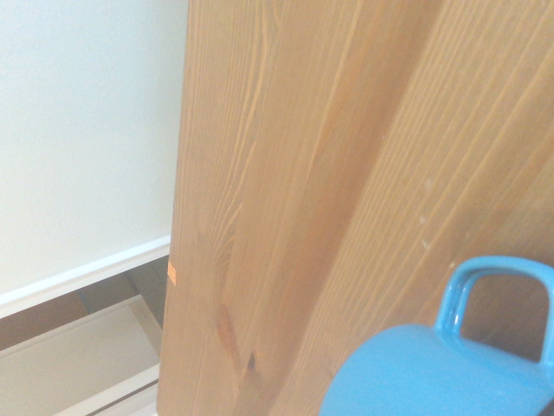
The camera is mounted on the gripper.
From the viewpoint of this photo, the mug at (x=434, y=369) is 6.7 inches away.
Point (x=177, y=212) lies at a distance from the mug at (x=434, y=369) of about 12.2 inches.
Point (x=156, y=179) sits 32.7 inches from the camera.
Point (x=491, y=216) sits 7.7 inches from the camera.
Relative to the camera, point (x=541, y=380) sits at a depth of 6.0 inches.
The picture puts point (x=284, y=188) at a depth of 11.8 inches.
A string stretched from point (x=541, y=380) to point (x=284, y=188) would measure 6.9 inches.
